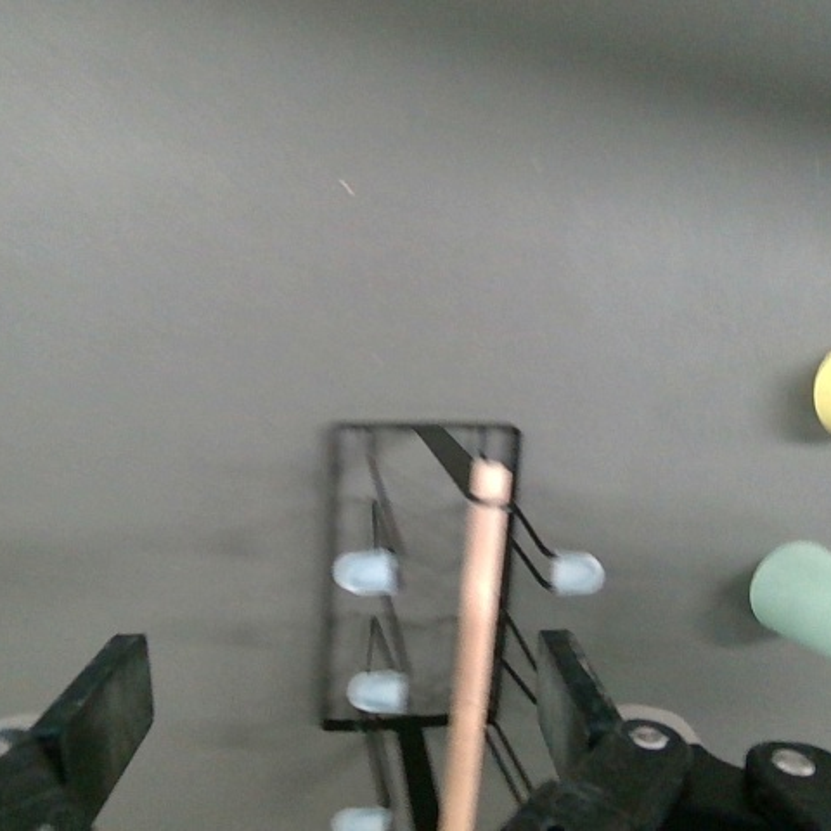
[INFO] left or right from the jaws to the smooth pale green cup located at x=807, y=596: right
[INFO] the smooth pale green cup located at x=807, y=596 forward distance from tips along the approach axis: 30.0 cm
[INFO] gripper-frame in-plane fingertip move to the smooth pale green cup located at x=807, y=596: 30.6 cm right; 8.7 cm down
